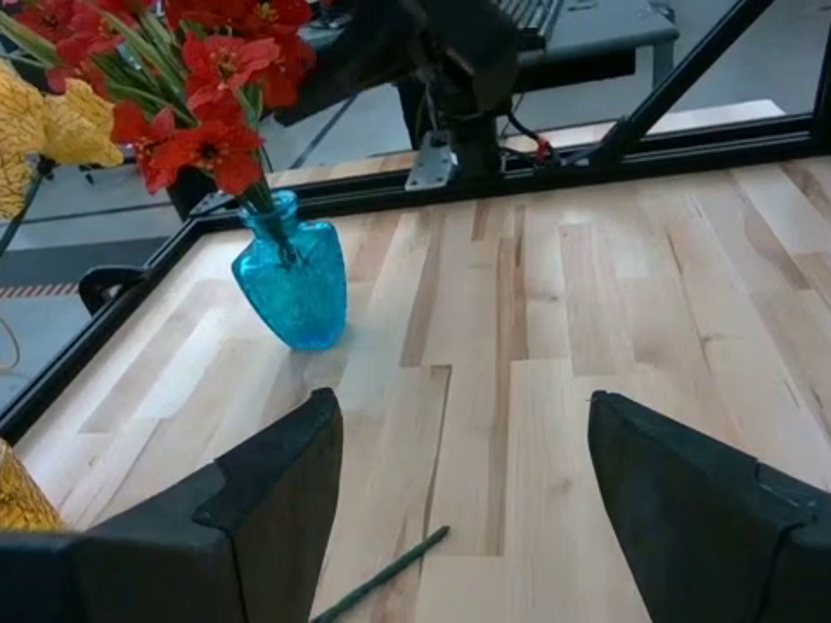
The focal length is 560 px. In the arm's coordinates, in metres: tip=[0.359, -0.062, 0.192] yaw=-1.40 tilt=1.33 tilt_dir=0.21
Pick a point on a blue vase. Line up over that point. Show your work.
Blue vase: pixel (291, 270)
Where the gripper would land: below the picture
Error right in the picture: about -0.130 m
Error up in the picture: about 0.299 m
Picture right, in the arm's axes = (cos(yaw), sin(yaw)) = (cos(-1.40), sin(-1.40)) = (0.170, -0.985)
Picture up, in the arm's axes = (-sin(yaw), cos(yaw)) = (0.985, 0.170)
Move = error right * picture right + error up * picture up = -0.130 * (0.170, -0.985) + 0.299 * (0.985, 0.170) = (0.272, 0.179) m
Target = tip + move = (0.359, -0.062) + (0.272, 0.179) = (0.631, 0.117) m
Length of the move = sqrt(0.272^2 + 0.179^2) = 0.326 m
Lined up before the move (within 0.02 m)? 0.326 >= 0.02, so no
